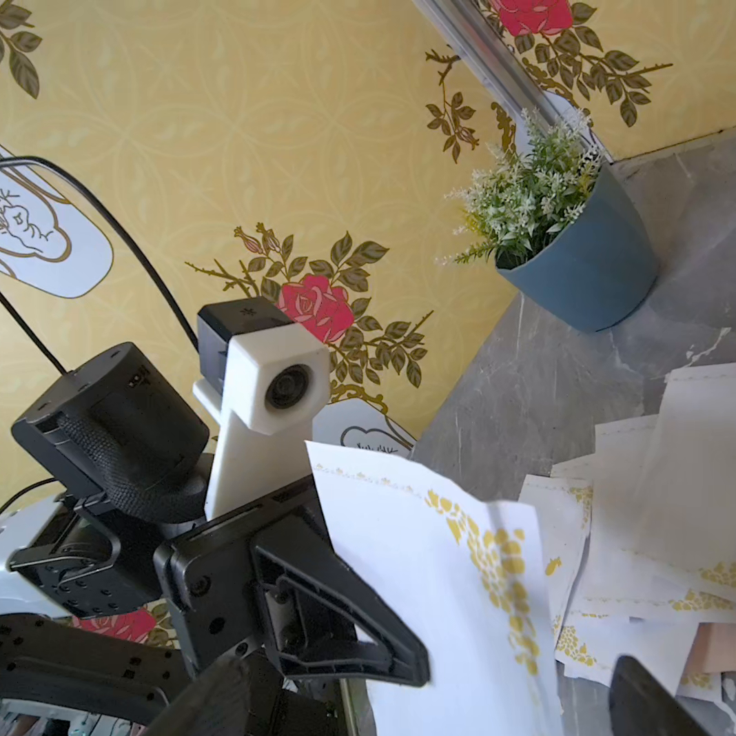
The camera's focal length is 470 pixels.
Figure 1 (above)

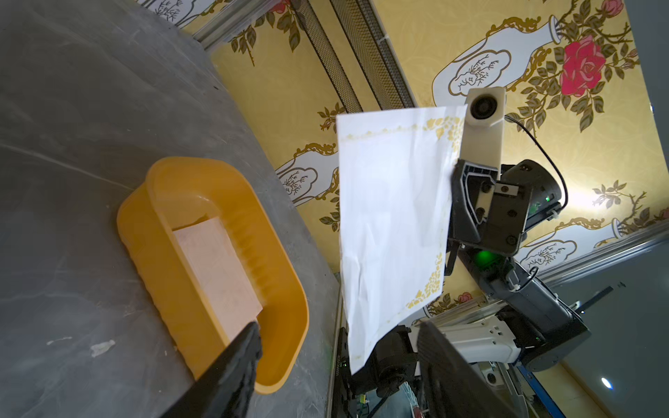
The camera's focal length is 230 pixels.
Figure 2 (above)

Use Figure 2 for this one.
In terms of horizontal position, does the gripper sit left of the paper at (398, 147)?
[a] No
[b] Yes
[b] Yes
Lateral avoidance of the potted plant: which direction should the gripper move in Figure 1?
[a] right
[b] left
[b] left
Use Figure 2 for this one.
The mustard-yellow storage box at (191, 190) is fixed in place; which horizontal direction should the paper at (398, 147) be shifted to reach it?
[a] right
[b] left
[b] left
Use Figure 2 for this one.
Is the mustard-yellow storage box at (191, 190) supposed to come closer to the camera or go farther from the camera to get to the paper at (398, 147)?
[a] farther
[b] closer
[b] closer
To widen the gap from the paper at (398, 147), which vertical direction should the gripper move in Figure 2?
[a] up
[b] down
[b] down
